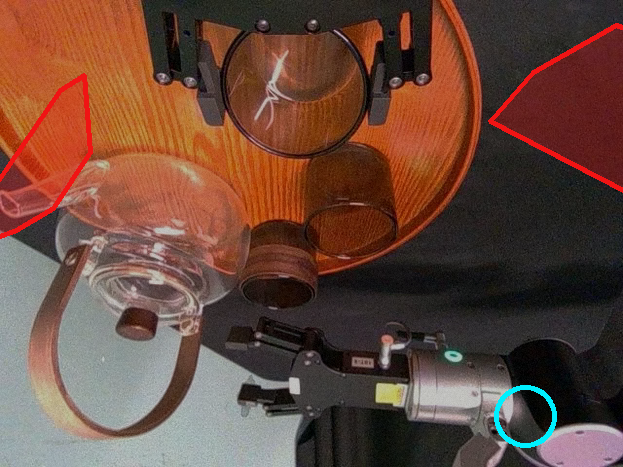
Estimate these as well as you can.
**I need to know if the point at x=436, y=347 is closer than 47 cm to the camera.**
yep

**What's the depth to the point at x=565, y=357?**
~30 cm

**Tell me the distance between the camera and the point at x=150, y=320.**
~27 cm

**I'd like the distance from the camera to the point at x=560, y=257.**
~40 cm

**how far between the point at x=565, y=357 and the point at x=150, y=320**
~32 cm

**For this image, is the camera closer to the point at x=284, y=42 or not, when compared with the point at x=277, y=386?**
yep

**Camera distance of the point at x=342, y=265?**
~39 cm

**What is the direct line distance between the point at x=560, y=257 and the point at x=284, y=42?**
~37 cm

